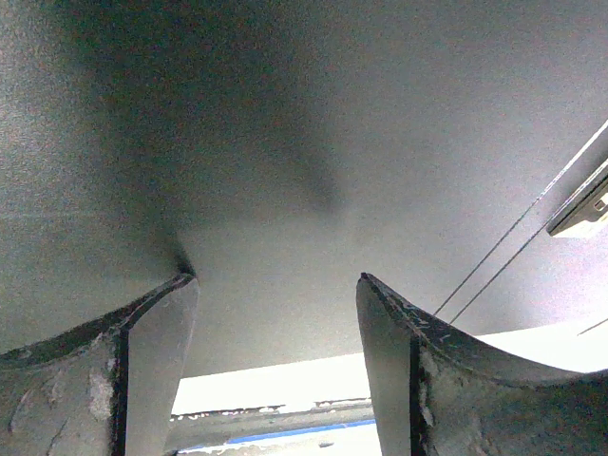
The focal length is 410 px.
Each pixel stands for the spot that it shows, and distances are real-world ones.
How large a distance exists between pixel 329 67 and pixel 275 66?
0.01 metres

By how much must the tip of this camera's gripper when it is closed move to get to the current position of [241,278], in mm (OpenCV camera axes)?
(-12, 1, 9)

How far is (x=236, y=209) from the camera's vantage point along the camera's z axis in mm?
128

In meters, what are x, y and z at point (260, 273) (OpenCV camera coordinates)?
(-0.017, 0.018, 0.159)

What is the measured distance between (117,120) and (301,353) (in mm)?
171

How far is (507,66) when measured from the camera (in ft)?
0.37

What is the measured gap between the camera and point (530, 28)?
107 mm

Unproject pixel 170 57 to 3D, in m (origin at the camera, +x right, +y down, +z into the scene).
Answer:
(-0.029, -0.037, 0.087)

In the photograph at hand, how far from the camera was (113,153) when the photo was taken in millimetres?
101

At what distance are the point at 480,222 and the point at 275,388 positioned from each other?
168 mm

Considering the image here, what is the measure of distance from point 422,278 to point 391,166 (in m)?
0.09

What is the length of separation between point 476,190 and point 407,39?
75mm

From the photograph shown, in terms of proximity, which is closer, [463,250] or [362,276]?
[362,276]

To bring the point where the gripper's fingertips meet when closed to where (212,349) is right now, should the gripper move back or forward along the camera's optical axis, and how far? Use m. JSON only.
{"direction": "forward", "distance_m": 0.048}

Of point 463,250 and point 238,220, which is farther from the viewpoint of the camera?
point 463,250

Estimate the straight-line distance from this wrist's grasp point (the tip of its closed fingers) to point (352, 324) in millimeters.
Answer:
85

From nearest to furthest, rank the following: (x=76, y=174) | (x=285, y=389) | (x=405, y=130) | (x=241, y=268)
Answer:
(x=76, y=174) → (x=405, y=130) → (x=241, y=268) → (x=285, y=389)

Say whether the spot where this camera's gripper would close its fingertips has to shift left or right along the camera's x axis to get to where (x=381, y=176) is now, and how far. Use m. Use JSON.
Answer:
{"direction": "right", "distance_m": 0.037}

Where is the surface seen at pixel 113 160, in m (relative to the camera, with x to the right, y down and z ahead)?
(-0.048, -0.017, 0.102)

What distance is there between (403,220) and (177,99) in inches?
3.78

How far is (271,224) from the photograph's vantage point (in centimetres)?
13.8

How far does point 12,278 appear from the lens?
12.4cm

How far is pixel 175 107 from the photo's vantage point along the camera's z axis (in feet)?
0.32

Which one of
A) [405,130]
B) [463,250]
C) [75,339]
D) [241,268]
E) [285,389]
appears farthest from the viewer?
[285,389]

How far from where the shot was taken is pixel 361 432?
412 millimetres

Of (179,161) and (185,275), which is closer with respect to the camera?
(179,161)

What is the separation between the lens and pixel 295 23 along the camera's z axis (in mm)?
89
